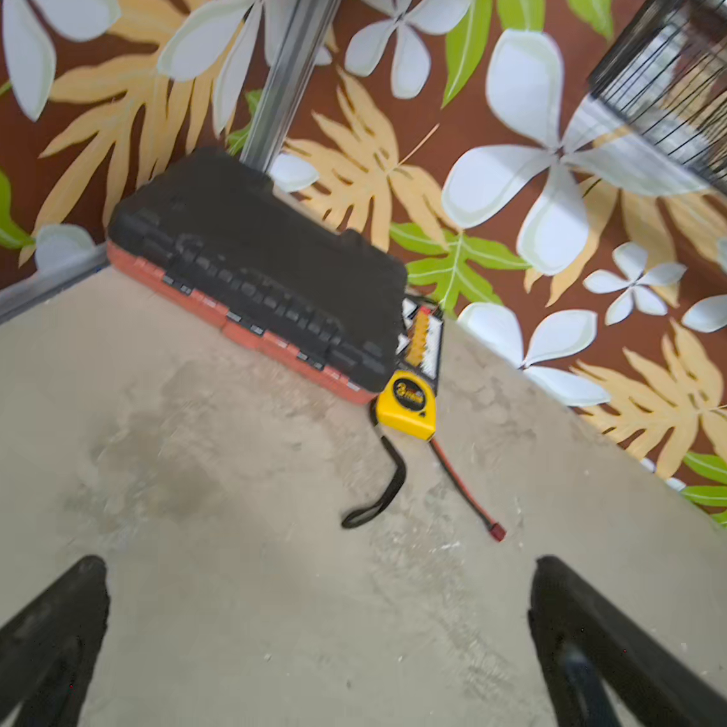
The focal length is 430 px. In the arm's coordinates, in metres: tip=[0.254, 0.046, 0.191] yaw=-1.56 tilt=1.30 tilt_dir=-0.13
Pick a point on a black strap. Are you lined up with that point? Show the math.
Black strap: at (366, 513)
Spot straight below the gripper: (143, 715)
Offset right in the picture ~ 0.136 m
Offset up in the picture ~ 0.121 m
Picture right, in the arm's axes = (cos(yaw), sin(yaw)) = (cos(-1.56), sin(-1.56)) = (0.011, -1.000)
Picture up, in the arm's axes = (-sin(yaw), cos(yaw)) = (1.000, 0.011)
Move = offset right * picture right + offset up * picture up = 0.136 * (0.011, -1.000) + 0.121 * (1.000, 0.011) = (0.122, -0.135) m
Target = tip + move = (0.254, 0.046) + (0.122, -0.135) = (0.376, -0.089) m
Length of the move = sqrt(0.122**2 + (-0.135)**2) = 0.182 m
Lined up (within 0.02 m)? 0.182 >= 0.02, so no
